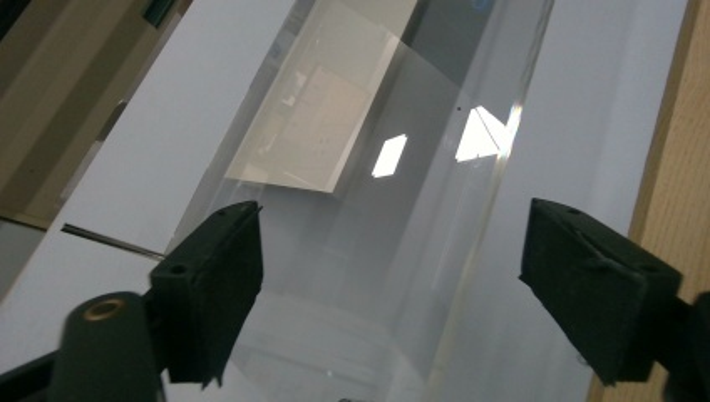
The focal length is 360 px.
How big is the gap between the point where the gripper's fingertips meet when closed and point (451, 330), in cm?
6.8

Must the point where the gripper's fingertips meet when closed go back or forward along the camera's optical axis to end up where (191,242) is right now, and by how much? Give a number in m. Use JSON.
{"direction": "back", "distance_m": 0.035}

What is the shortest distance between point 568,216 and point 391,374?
10.7 centimetres

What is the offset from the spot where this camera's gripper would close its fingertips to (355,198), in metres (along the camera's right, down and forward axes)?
(-0.009, -0.009, 0.091)

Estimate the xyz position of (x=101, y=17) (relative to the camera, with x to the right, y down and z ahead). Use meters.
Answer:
(-0.864, -0.624, 1.224)

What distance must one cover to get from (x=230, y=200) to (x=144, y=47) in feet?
4.65

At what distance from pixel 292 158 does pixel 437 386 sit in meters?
0.16

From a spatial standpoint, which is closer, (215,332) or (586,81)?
(215,332)

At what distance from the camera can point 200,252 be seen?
0.07 m

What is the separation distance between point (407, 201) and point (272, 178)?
4.09 inches

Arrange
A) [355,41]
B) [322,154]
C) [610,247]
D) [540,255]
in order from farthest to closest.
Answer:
[355,41]
[322,154]
[540,255]
[610,247]

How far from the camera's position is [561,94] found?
0.17m

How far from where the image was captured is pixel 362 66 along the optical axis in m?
0.25

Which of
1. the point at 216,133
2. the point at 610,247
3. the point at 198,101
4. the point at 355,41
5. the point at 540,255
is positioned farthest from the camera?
the point at 198,101

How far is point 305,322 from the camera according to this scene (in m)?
0.19

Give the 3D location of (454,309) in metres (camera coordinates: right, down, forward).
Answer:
(0.042, 0.046, 0.155)

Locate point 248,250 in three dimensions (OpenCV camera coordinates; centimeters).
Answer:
(-2.7, 1.2, 9.1)

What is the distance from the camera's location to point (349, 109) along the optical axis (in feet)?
0.78

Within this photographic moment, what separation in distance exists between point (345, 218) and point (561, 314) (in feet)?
0.43

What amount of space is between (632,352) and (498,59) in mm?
167

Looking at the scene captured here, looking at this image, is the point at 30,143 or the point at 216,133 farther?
the point at 30,143

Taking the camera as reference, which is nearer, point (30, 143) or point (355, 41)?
point (355, 41)

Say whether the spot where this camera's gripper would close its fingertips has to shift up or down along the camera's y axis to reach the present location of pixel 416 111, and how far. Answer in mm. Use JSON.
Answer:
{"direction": "up", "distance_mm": 59}

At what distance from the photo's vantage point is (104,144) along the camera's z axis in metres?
0.42

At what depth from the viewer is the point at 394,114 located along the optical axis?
21.5 cm

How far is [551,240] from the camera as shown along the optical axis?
8.7 cm

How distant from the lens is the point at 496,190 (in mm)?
166
